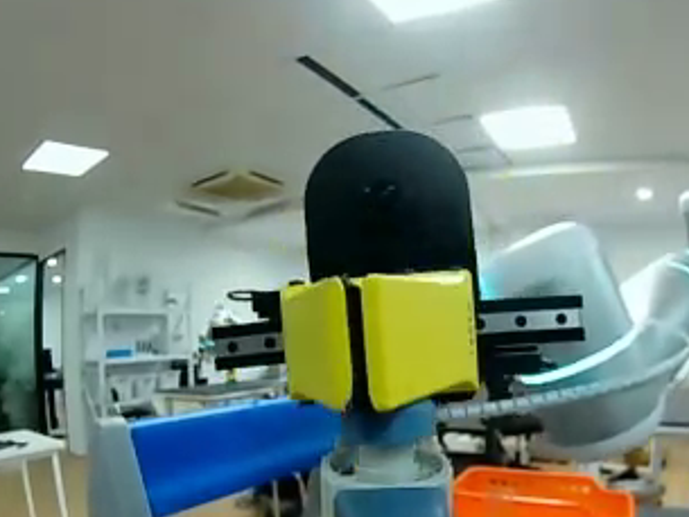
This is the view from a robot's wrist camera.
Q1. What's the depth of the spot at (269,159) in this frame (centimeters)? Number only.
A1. 397

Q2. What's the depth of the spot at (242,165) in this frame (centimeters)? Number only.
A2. 408

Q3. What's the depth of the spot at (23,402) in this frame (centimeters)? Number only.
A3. 473

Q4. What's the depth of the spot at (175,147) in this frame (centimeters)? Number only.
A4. 358

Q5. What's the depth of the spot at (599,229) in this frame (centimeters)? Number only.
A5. 493

